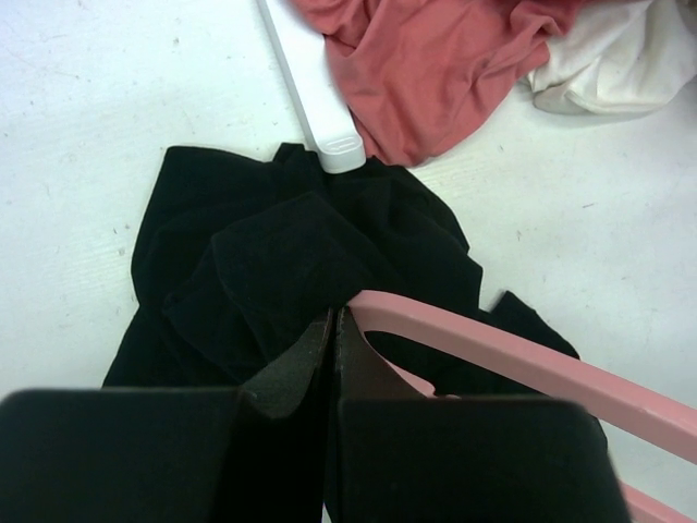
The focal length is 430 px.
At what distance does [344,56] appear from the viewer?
0.875 feet

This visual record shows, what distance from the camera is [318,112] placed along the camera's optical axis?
0.27 metres

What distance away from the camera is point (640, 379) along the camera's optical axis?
32.8 cm

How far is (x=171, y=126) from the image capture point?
276 millimetres

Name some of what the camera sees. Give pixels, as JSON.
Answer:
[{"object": "t-shirt", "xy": [272, 240]}]

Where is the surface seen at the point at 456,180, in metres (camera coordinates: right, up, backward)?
(0.074, 0.061, -0.308)

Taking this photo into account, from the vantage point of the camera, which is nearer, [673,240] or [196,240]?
[196,240]

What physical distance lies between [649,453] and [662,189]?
0.21 m

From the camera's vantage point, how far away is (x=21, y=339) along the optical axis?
0.847 ft

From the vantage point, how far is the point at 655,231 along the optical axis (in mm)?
333

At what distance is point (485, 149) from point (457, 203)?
0.150 feet

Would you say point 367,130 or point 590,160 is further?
point 590,160

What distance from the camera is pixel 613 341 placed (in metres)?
0.33

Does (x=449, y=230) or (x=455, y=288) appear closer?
(x=455, y=288)

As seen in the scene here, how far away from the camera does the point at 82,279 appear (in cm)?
26.5

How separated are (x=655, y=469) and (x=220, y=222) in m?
0.37

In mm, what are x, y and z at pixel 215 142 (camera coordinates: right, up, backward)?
(-93, 81, -280)

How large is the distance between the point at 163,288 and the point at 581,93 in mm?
301
